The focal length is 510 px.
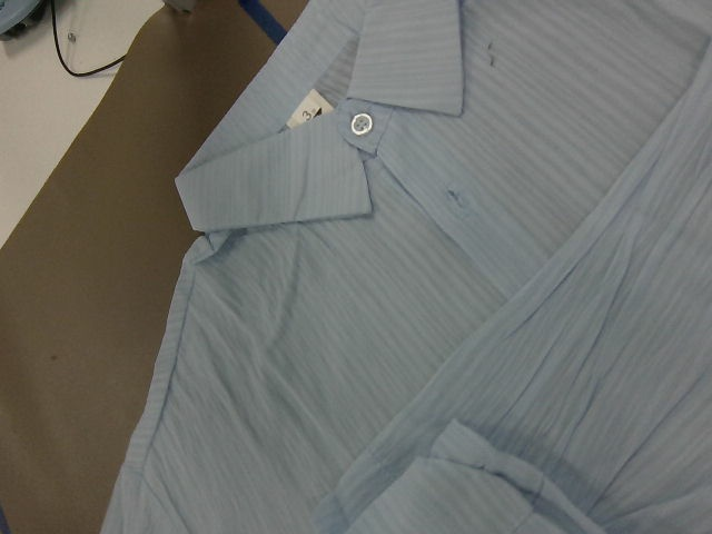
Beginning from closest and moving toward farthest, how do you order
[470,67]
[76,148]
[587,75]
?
[587,75] → [470,67] → [76,148]

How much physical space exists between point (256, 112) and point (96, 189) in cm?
14.8

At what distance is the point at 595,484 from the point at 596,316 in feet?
0.217

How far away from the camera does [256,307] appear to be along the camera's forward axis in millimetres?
294

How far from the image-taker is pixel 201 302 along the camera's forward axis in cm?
31.4

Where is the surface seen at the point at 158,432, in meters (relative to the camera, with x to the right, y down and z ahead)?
(-0.124, 0.104, 0.320)

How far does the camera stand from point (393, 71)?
267 millimetres

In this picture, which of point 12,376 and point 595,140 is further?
point 12,376

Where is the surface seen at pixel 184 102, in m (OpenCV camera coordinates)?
(-0.114, -0.107, 0.340)

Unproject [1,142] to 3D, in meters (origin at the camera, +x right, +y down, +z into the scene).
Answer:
(-0.439, -0.151, 0.632)

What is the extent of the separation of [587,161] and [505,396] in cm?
10.8

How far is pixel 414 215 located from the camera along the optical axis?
0.839 feet

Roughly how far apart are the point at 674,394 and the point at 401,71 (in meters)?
0.191

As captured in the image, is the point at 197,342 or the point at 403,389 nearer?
the point at 403,389

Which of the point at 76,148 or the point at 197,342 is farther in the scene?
the point at 76,148

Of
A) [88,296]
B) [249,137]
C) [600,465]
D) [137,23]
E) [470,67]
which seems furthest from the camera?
[137,23]

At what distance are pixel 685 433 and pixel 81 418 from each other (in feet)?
1.165

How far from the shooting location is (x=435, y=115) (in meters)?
0.256

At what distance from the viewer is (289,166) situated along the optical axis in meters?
0.292

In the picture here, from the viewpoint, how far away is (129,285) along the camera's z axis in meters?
0.346

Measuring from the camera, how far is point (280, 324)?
28.5cm

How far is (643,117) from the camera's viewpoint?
21.3cm

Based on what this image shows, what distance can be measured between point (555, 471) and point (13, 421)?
387 millimetres
